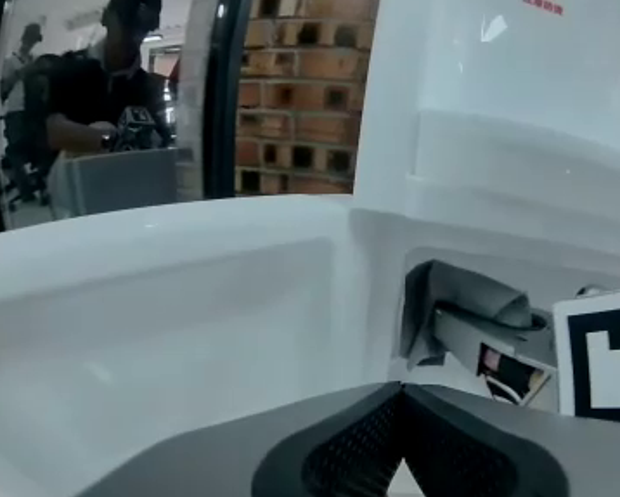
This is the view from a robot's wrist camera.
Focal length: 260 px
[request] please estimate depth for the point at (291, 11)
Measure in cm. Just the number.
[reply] 37.6
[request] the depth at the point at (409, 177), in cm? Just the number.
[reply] 12.8
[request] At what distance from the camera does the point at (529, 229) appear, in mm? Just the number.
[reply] 112
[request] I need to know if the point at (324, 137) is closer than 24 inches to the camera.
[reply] Yep
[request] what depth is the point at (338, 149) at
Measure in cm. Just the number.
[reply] 44.1
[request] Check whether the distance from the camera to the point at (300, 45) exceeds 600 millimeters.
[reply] Nope
